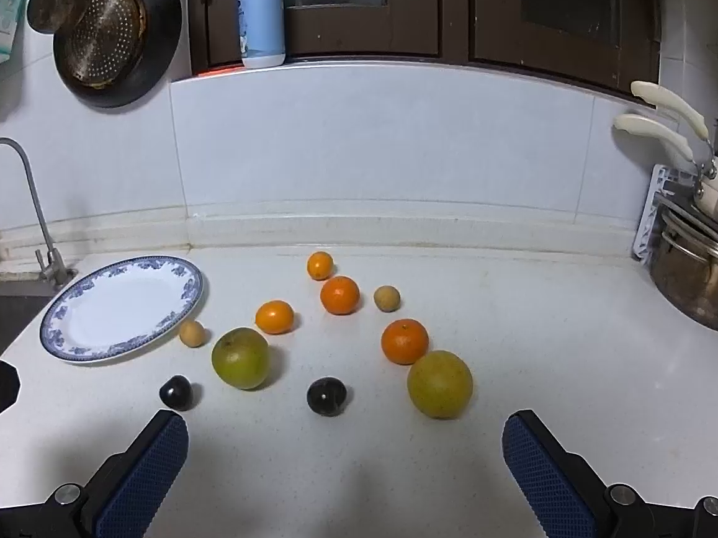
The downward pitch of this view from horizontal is 29 deg.
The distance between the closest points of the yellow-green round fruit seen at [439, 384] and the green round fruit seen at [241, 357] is 11.0 centimeters.
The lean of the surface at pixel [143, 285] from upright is 86 deg.
